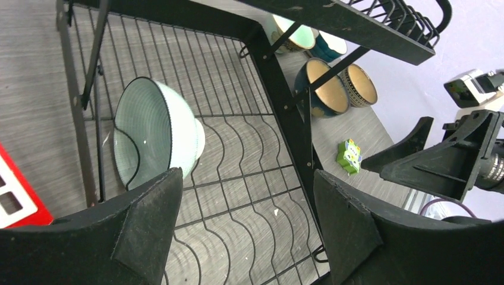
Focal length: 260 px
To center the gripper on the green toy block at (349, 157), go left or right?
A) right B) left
A) right
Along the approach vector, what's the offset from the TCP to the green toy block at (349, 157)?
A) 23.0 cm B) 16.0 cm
A) 23.0 cm
